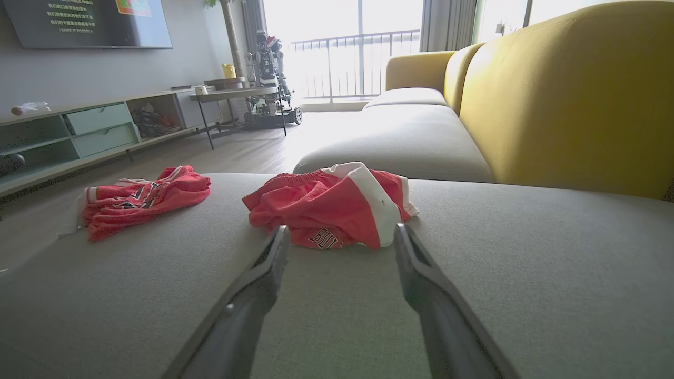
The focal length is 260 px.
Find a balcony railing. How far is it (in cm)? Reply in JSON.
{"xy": [338, 65], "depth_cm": 360.5}
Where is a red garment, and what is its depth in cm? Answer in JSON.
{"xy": [125, 204], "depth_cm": 43.4}
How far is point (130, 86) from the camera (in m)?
2.194
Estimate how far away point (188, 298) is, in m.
0.271
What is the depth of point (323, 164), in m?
0.752
